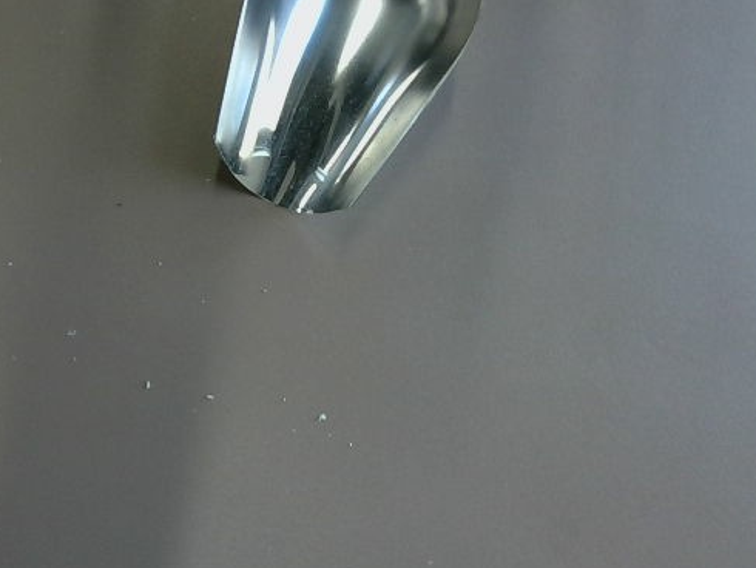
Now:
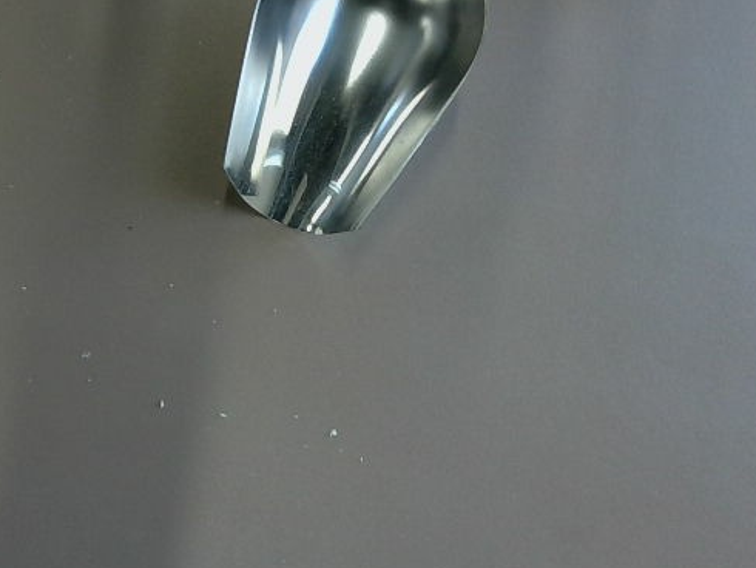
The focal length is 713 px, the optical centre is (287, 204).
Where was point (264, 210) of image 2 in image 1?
[255, 189]
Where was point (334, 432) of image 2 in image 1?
[323, 417]
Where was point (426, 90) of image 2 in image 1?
[421, 67]
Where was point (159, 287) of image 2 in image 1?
[148, 266]
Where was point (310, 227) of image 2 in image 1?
[300, 208]
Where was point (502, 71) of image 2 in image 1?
[498, 52]
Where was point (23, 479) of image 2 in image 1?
[6, 458]
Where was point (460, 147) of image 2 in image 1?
[455, 128]
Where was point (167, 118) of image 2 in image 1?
[159, 94]
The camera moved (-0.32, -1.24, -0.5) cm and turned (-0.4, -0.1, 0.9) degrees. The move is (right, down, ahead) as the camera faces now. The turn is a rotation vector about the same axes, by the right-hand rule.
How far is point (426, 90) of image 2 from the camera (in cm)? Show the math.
Match in image 1: (421, 67)
Lens distortion: small
Corrected for the turn = (421, 67) rotated by (0.4, 0.1, -0.9) degrees = (420, 60)
Parallax in y = 60 - 90 = -30 px
Pixels from centre = 60 - 204 = -144 px
Depth = (focal length × move down - pixels from centre × move ahead) / parallax = (713 × (-1.24) - (-144) × (-0.5)) / (-30) = (-884.12 - 72) / (-30) = -956.12 / (-30) = 31.9 cm
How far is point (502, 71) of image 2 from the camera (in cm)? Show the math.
Match in image 1: (498, 52)
Lens distortion: small
Corrected for the turn = (498, 52) rotated by (0.4, 0.1, -0.9) degrees = (497, 43)
Parallax in y = 43 - 71 = -28 px
Pixels from centre = 43 - 204 = -161 px
Depth = (focal length × move down - pixels from centre × move ahead) / parallax = (713 × (-1.24) - (-161) × (-0.5)) / (-28) = (-884.12 - 80.5) / (-28) = -964.62 / (-28) = 34.5 cm
